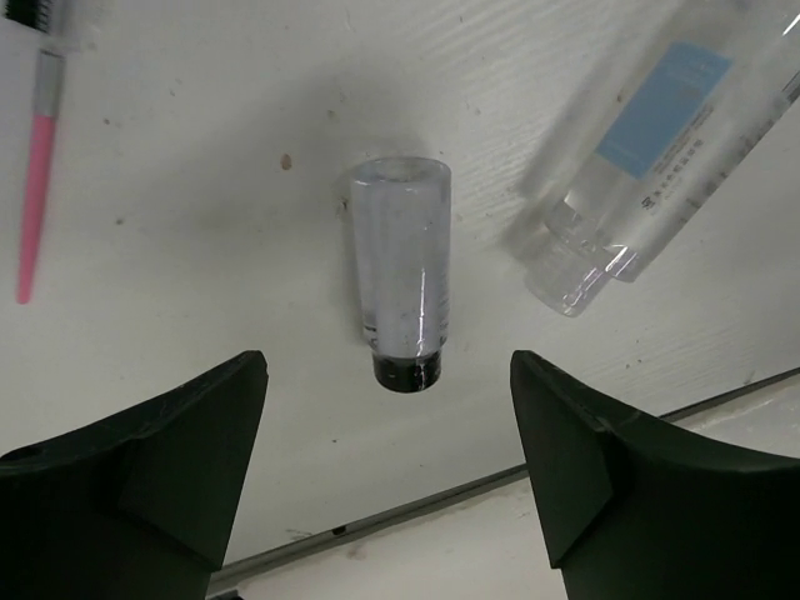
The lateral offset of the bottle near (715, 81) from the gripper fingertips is 10 cm to the right.
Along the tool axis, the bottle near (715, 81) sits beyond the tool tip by 6 cm.
